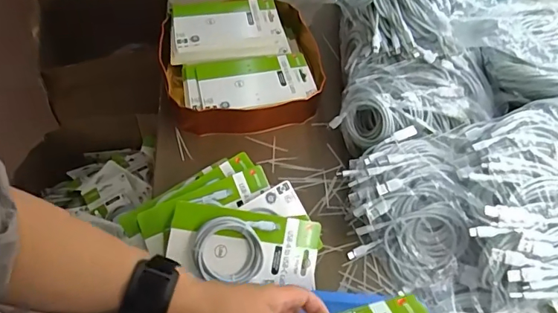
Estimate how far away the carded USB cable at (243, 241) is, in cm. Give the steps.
Edges: (168, 236), (318, 258)
Actual span ≈ 17.8 cm
Apparent span = sqrt((318 - 168)^2 + (258 - 236)^2) = 152 px
Focal length ≈ 450 px
Depth = focal length * actual span / apparent span = 450 * 17.8 / 152 = 52.7 cm
